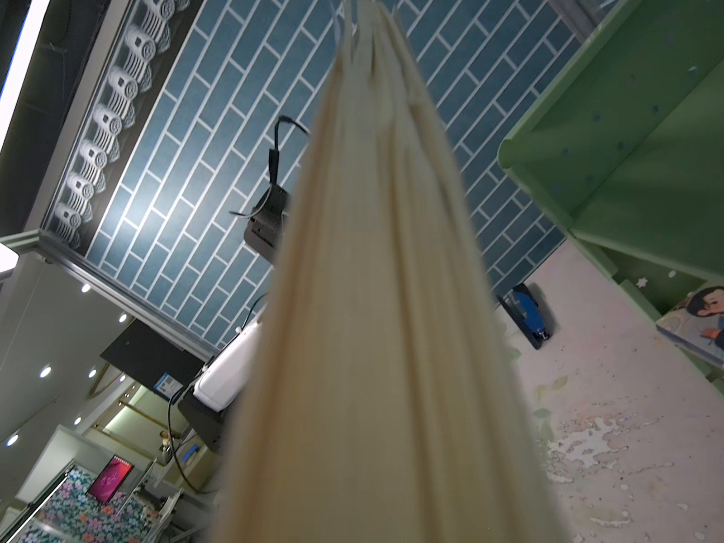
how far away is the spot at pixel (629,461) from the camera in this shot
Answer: ~36.0 cm
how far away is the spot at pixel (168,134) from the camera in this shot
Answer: ~63.4 cm
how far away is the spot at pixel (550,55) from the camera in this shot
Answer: ~61.8 cm
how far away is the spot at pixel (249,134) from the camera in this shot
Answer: ~63.8 cm
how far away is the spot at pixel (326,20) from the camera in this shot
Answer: ~58.8 cm
